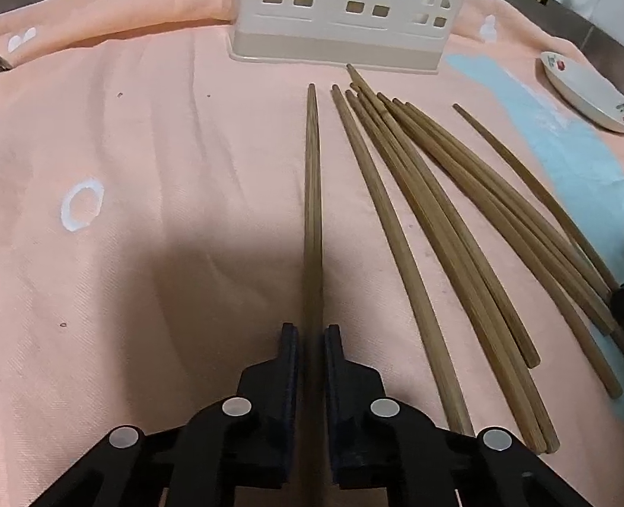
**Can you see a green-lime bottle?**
No

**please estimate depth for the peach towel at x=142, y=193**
151 mm

